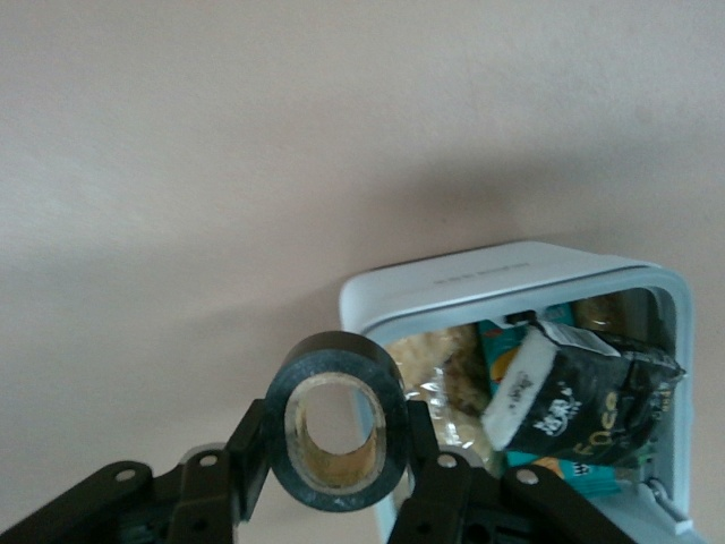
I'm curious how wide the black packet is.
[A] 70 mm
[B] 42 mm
A
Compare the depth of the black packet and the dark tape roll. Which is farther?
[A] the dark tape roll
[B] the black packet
A
